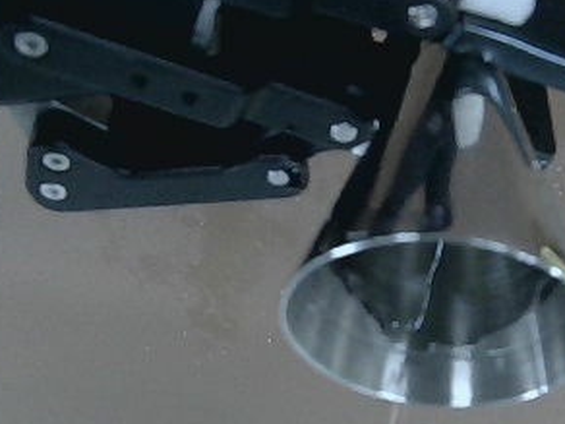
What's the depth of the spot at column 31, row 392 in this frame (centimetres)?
The camera is 57.0 cm from the spot at column 31, row 392.
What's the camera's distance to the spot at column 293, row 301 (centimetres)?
Approximately 13.6 cm.
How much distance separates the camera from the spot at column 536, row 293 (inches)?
Somewhere near 5.6 in.
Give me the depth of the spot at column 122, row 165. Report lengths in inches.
Around 7.6 in.
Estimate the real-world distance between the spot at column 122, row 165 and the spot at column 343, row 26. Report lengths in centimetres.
I'd say 5.4 cm.
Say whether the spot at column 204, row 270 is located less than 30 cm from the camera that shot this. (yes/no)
no
